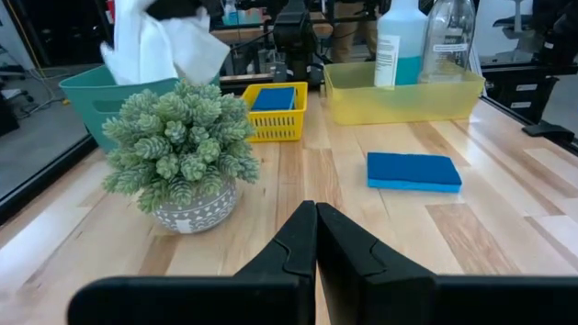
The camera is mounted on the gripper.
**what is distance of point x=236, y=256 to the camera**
28.2 centimeters

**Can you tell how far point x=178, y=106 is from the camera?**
25.8 centimeters

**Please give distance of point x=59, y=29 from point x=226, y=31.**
413.9 centimeters

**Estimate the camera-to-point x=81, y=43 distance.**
454.0 centimeters

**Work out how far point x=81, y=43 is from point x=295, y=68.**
525.7 centimeters

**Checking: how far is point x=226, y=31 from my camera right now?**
186.1 centimeters

